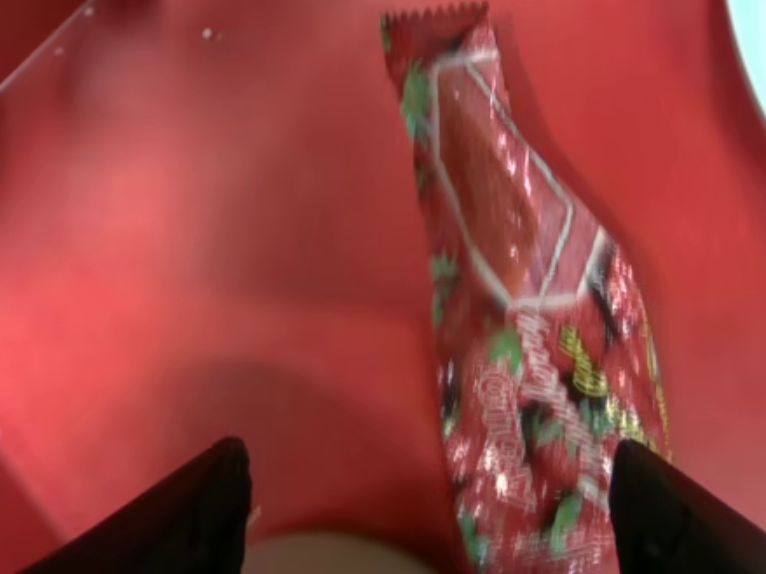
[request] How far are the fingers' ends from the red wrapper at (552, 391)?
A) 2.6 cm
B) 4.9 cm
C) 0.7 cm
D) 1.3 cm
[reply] B
